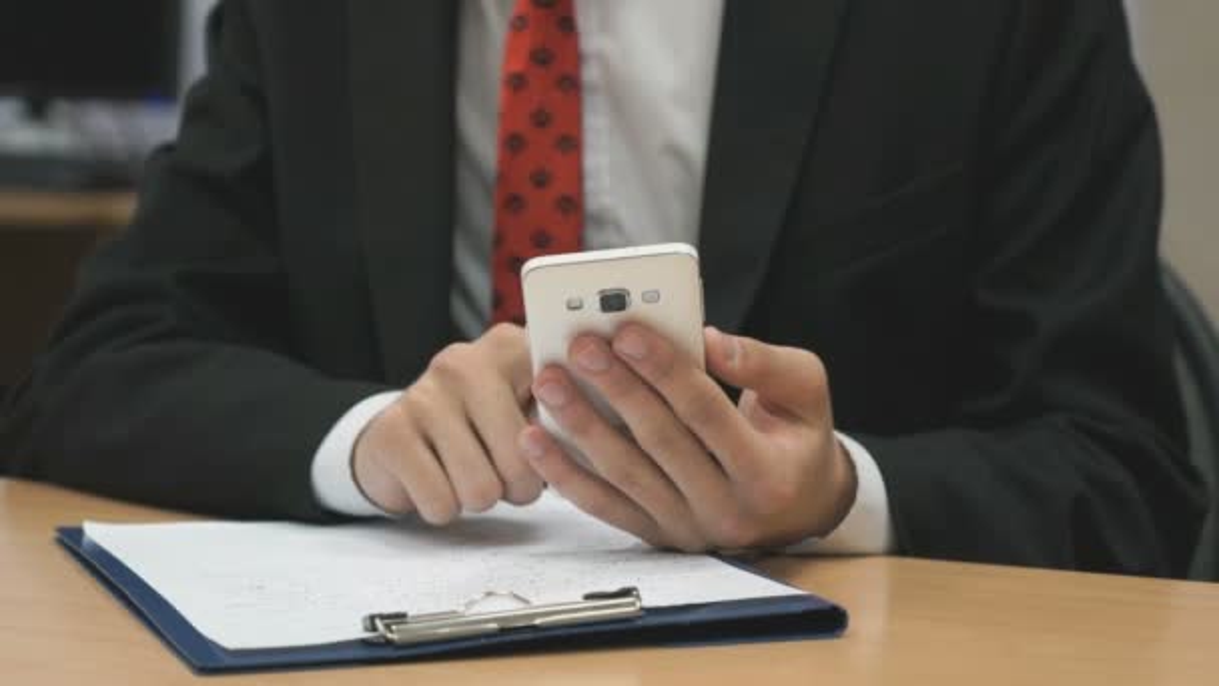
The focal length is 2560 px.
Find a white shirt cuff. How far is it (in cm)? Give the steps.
Pixel: (339, 460)
Edge pixels: (333, 510), (365, 398)
Span in pixels = √((365 − 333)² + (510 − 398)²) = 116 px
Real span ≈ 5.3 cm
Distance from the camera = focal length × real span ÷ span in pixels = 2560 × 5.3 ÷ 116 = 117.0 cm
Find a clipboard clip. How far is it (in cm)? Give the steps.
Pixel: (500, 618)
Edge pixels: (365, 630), (642, 602)
Span in pixels = √((642 − 365)² + (630 − 602)²) = 278 px
Real span ≈ 9.8 cm
Distance from the camera = focal length × real span ÷ span in pixels = 2560 × 9.8 ÷ 278 = 90.2 cm
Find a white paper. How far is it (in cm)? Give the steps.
Pixel: (397, 572)
Edge pixels: (91, 542), (794, 590)
Span in pixels = √((794 − 91)² + (590 − 542)²) = 705 px
Real span ≈ 28.0 cm
Distance from the camera = focal length × real span ÷ span in pixels = 2560 × 28.0 ÷ 705 = 101.7 cm
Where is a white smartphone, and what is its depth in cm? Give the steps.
Pixel: (610, 305)
Edge pixels: (530, 333), (698, 273)
Span in pixels = √((698 − 530)² + (333 − 273)²) = 178 px
Real span ≈ 6.8 cm
Distance from the camera = focal length × real span ÷ span in pixels = 2560 × 6.8 ÷ 178 = 97.8 cm
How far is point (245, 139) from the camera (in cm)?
143.3
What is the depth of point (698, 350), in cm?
98.9
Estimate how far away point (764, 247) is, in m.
1.322
